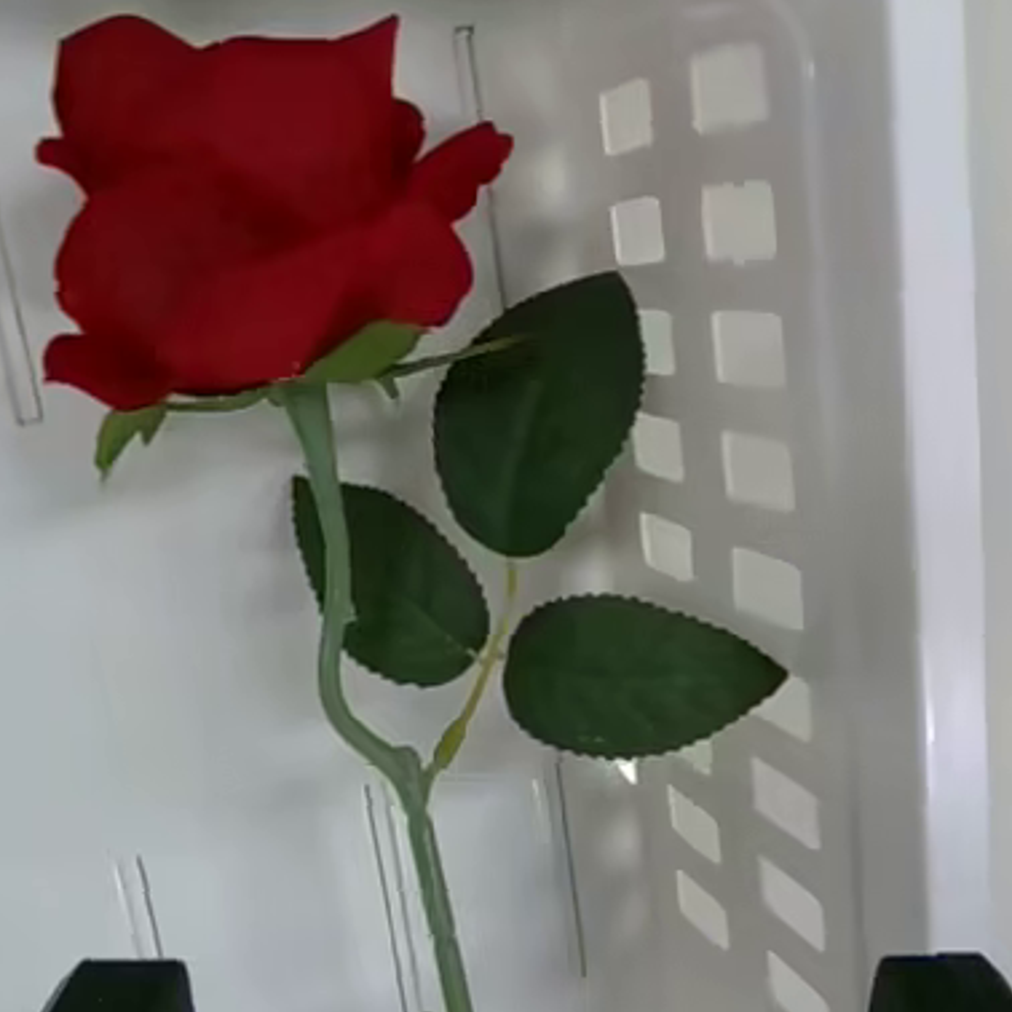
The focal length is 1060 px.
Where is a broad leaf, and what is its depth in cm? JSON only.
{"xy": [598, 673], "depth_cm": 21.7}
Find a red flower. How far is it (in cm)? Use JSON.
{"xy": [226, 215], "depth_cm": 17.1}
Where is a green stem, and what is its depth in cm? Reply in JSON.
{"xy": [311, 418], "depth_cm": 20.2}
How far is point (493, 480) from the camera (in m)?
0.23
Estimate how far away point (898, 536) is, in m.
0.19
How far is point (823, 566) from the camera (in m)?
0.21
